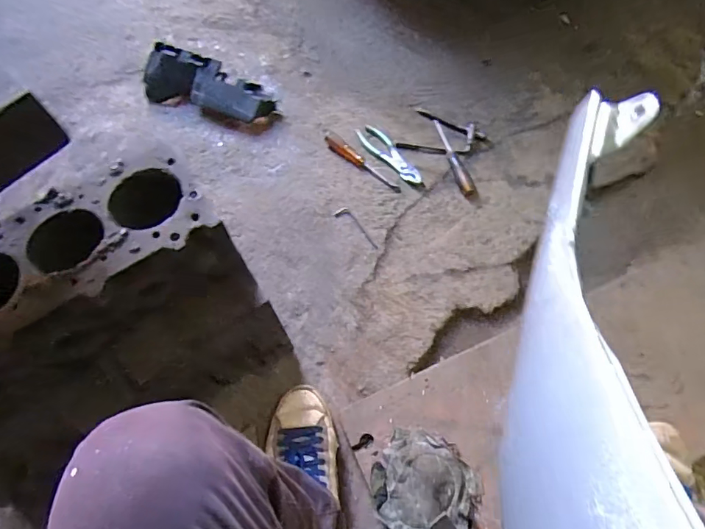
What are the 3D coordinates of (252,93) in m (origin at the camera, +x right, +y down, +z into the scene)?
(-0.226, -0.389, 1.062)

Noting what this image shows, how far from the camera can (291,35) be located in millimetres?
1261

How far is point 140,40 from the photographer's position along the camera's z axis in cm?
128.4

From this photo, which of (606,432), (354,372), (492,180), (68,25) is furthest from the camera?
(68,25)

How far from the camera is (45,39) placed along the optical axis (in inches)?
51.84

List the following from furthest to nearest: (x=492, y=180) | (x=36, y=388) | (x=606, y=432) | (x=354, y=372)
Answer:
(x=492, y=180) → (x=354, y=372) → (x=36, y=388) → (x=606, y=432)

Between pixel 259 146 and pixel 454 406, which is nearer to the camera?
pixel 454 406

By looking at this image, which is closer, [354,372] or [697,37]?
[354,372]

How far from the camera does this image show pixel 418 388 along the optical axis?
0.73m

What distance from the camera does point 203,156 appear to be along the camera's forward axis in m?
1.04

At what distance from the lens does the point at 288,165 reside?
1.01 meters

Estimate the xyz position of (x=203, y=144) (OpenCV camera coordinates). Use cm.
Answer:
(-33.7, -27.2, 105.9)

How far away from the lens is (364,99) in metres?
1.12

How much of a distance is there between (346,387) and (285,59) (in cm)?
86.8

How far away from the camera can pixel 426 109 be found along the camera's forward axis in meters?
1.10

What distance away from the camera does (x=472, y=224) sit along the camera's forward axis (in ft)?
3.03

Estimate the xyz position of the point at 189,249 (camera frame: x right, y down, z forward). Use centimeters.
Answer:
(-19.3, -1.8, 55.2)

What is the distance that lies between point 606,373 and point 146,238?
485 millimetres

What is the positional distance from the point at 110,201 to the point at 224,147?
50.3 cm

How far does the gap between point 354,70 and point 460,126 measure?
0.32 metres

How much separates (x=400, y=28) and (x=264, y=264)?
2.727ft

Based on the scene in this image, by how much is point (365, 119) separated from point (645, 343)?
71.7cm
